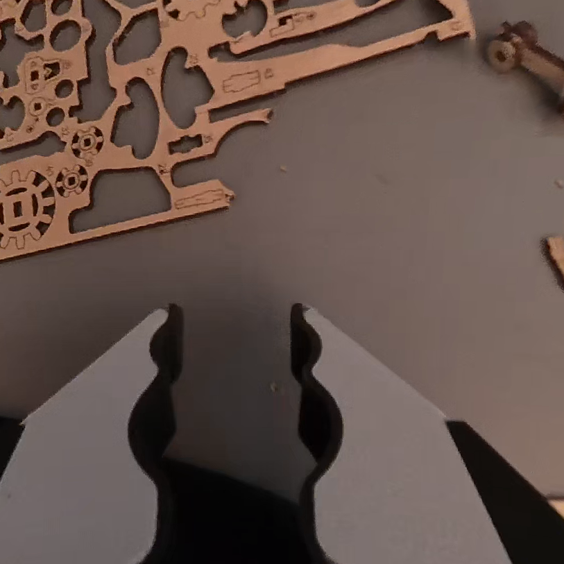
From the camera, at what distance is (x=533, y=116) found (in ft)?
0.600

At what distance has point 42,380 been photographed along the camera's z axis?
0.185 metres

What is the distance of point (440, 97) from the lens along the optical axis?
19.0cm

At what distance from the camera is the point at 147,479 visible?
7.8 centimetres

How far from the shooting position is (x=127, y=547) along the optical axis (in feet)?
0.220

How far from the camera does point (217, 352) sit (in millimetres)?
178

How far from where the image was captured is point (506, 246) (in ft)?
0.567

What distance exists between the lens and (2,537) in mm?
67
